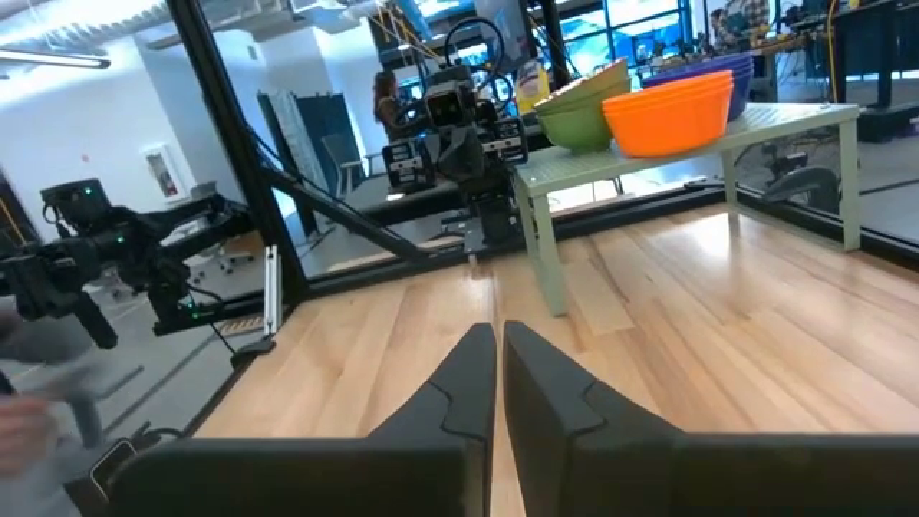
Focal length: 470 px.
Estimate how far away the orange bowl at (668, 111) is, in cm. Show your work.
Physical span ≈ 7.0 cm
Edges: (664, 84), (682, 153)
Apparent span = √((682 - 664)² + (153 - 84)²) = 71 px
Distance from the camera = focal length · physical span / apparent span = 470 · 7.0 / 71 = 46.3 cm
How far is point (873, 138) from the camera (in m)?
3.140
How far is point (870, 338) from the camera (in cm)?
35.9
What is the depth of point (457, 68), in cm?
60.4
